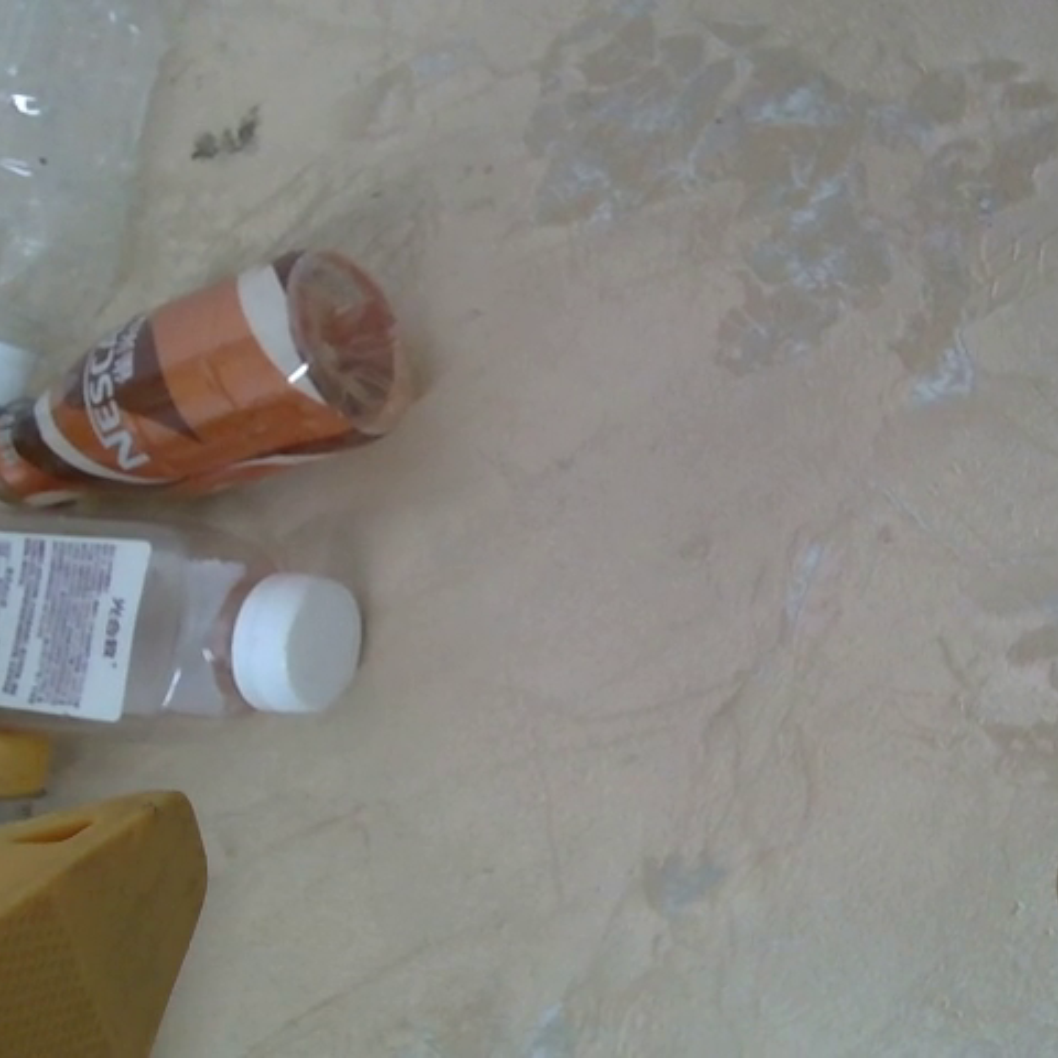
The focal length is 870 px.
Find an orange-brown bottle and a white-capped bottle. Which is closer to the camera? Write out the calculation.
Orange-brown bottle: pixel (270, 369), depth ≈ 23.0 cm
White-capped bottle: pixel (73, 618), depth ≈ 25.5 cm
Depths: 23.0 < 25.5
Closer: orange-brown bottle
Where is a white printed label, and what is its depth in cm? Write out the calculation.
Location: (29, 616)
Edges: (23, 709), (39, 536)
Span in pixels = sqrt((39 - 23)^2 + (709 - 536)^2) = 174 px
Real span ≈ 5.2 cm
Distance from the camera = focal length * real span / span in pixels = 870 * 5.2 / 174 = 26.0 cm
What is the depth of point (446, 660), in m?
0.268
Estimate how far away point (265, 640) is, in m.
0.236
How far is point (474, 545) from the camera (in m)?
0.273
